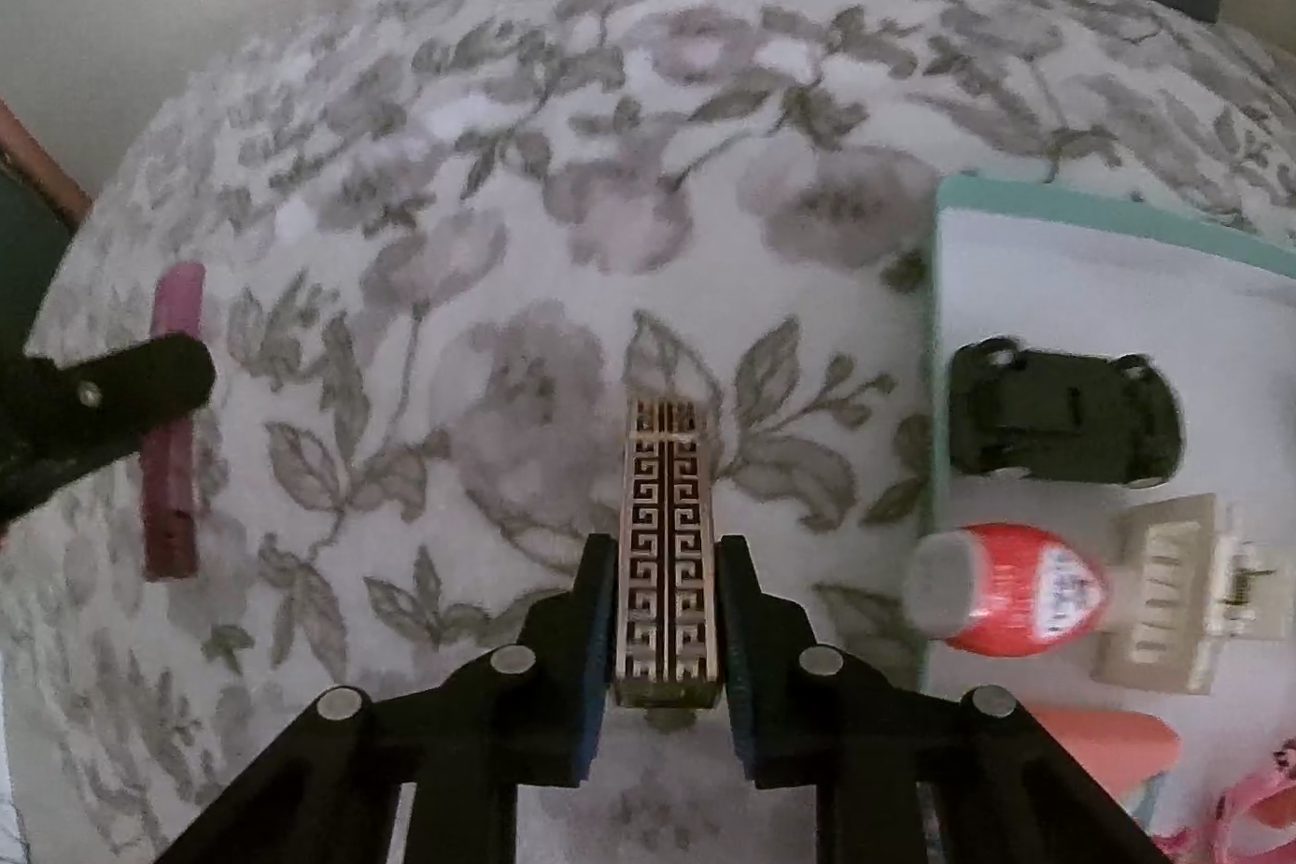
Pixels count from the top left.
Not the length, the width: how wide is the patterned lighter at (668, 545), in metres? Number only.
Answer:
0.018
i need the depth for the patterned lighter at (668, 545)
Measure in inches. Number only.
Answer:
4.3
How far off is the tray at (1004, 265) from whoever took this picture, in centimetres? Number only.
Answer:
15.8
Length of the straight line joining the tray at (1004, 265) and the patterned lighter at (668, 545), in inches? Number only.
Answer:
5.5
